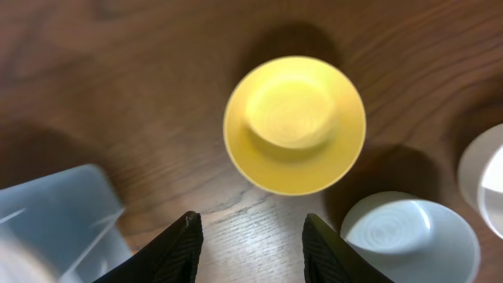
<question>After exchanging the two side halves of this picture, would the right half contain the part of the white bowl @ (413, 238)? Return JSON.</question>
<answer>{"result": "no"}</answer>
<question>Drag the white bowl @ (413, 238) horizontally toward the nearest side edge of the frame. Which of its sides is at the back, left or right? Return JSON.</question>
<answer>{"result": "left"}</answer>
